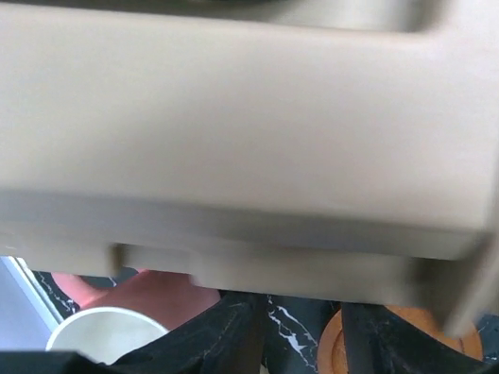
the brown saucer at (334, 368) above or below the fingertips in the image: Below
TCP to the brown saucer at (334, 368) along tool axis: 27mm
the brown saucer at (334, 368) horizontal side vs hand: Right
